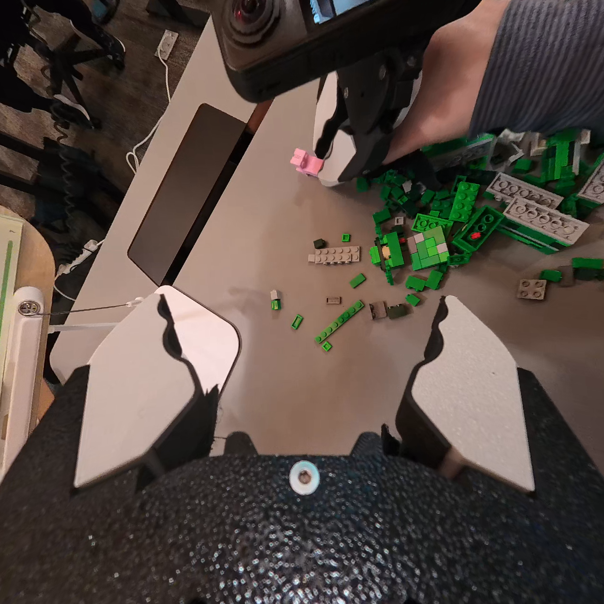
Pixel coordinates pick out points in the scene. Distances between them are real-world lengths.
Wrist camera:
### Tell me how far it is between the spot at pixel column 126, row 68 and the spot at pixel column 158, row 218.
~6.5 feet

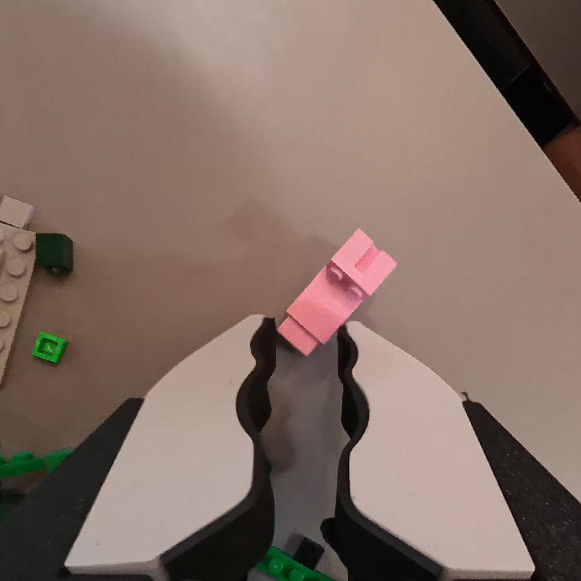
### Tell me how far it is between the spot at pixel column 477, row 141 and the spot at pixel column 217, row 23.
~0.3 feet

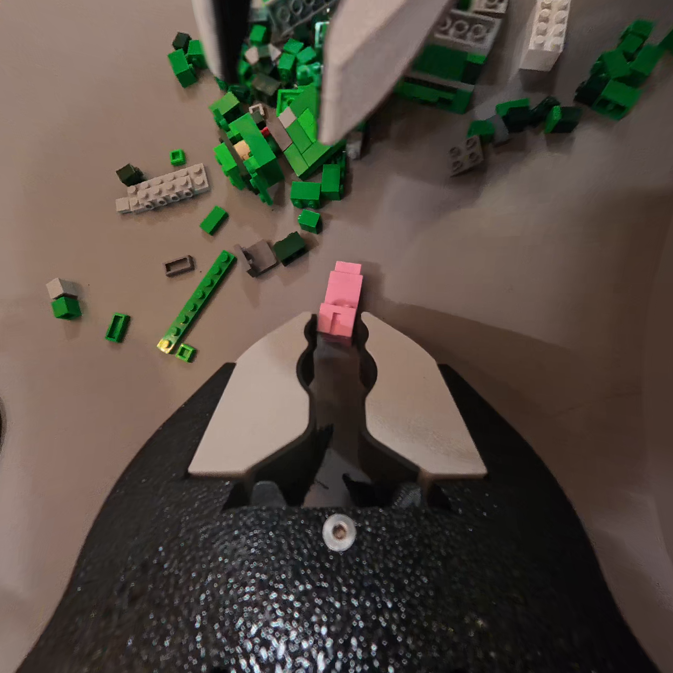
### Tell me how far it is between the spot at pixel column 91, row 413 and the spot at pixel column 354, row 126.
~0.6 feet

